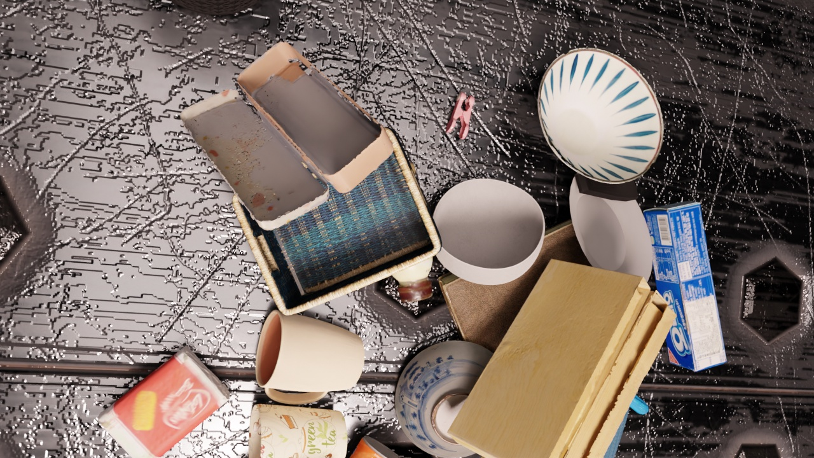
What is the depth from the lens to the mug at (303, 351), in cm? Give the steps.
Edges: (255, 357), (364, 357)
Actual size across the line of sight ≈ 12.3 cm
Size in pixels = 364 − 255 = 109 px
Focal length ≈ 580 px
Depth = focal length × actual size / size in pixels = 580 × 12.3 / 109 = 65.4 cm
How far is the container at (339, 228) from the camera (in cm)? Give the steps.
Edges: (256, 260), (420, 187)
Actual size across the line of sight ≈ 19.5 cm
Size in pixels = √((420 − 256)² + (260 − 187)²) = 180 px
Depth = focal length × actual size / size in pixels = 580 × 19.5 / 180 = 62.8 cm
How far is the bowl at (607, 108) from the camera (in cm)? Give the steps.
Edges: (600, 50), (601, 183)
Actual size across the line of sight ≈ 17.0 cm
Size in pixels = √((601 − 600)² + (183 − 50)²) = 133 px
Depth = focal length × actual size / size in pixels = 580 × 17.0 / 133 = 74.1 cm
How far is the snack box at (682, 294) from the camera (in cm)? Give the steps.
Edges: (670, 205), (699, 371)
Actual size across the line of sight ≈ 23.3 cm
Size in pixels = √((699 − 670)² + (371 − 205)²) = 169 px
Depth = focal length × actual size / size in pixels = 580 × 23.3 / 169 = 80.0 cm
